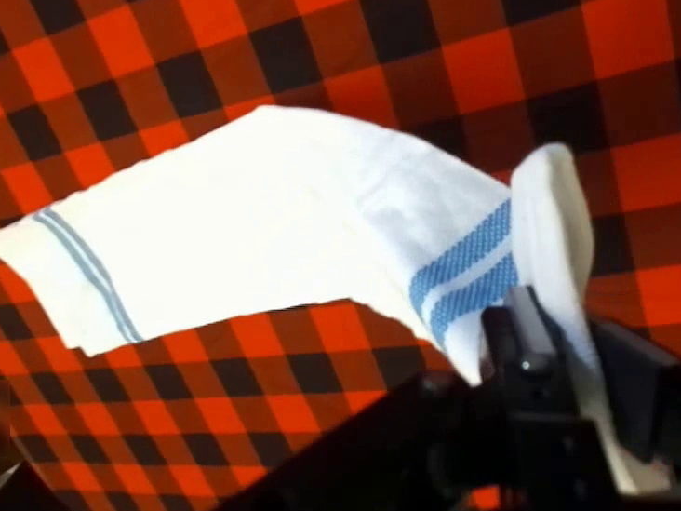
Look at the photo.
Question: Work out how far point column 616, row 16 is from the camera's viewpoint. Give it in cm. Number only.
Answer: 34.7

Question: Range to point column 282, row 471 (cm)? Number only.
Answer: 10.0

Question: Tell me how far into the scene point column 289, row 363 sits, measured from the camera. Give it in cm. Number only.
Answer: 57.5

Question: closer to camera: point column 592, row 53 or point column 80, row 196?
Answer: point column 592, row 53

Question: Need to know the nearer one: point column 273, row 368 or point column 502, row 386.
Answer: point column 502, row 386

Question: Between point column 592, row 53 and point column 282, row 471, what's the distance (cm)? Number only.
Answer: 33.0

